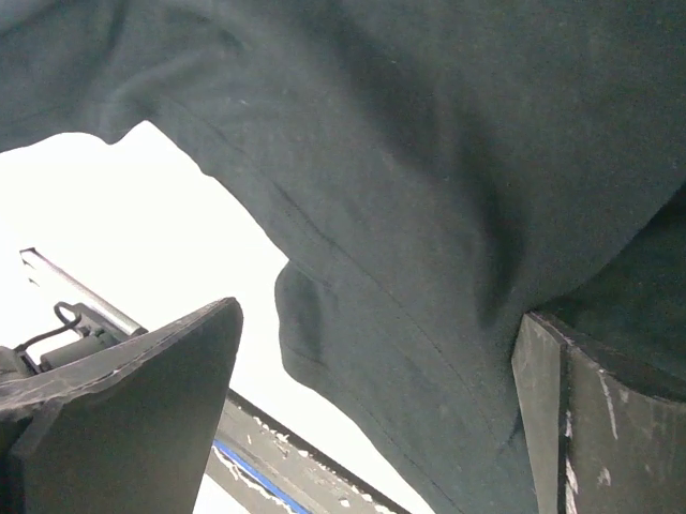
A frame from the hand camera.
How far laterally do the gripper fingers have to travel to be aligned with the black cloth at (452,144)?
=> That's 30 mm right.
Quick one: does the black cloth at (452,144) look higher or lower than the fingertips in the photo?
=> In the photo, the black cloth at (452,144) appears higher than the fingertips.
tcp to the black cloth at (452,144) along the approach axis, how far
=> 58 mm more.
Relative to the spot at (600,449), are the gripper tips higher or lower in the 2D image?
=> The gripper tips are higher in the 2D image.
